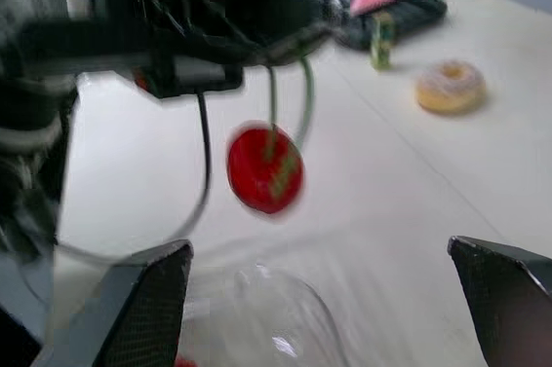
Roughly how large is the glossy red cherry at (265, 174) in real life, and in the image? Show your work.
Real span ~ 2.9 cm
Opposite edges: (265, 128), (265, 212)
Apparent span = 212 - 128 = 84 px
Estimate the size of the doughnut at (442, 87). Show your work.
Real span ~ 8.3 cm
Opposite edges: (415, 87), (485, 87)
Apparent span = 485 - 415 = 70 px
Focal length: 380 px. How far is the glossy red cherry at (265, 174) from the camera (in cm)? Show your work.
Depth = focal length * real span / apparent span = 380 * 2.9 / 84 = 13.1 cm
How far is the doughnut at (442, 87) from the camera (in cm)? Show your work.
Depth = focal length * real span / apparent span = 380 * 8.3 / 70 = 45.1 cm
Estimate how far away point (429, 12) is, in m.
0.621
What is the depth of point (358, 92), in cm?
51.4
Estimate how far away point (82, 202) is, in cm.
42.6
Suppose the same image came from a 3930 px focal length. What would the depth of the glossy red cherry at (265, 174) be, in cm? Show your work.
Depth = focal length * real span / apparent span = 3930 * 2.9 / 84 = 135.7 cm
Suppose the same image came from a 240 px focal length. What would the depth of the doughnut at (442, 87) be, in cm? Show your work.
Depth = focal length * real span / apparent span = 240 * 8.3 / 70 = 28.5 cm
